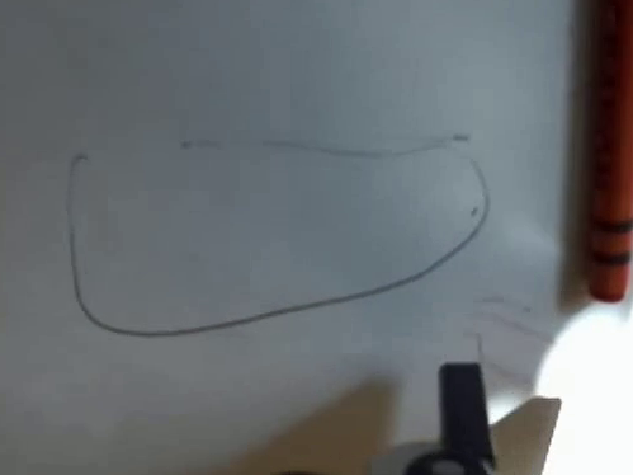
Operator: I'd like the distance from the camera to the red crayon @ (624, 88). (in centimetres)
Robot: About 15.0 centimetres.
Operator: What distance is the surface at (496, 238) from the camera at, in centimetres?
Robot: 16.3 centimetres from the camera.
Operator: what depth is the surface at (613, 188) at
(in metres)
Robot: Looks like 0.158 metres.
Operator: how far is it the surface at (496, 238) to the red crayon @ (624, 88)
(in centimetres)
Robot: It's about 3.3 centimetres.
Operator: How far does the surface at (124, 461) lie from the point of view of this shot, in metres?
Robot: The depth is 0.176 metres.
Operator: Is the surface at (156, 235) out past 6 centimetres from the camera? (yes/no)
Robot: Yes
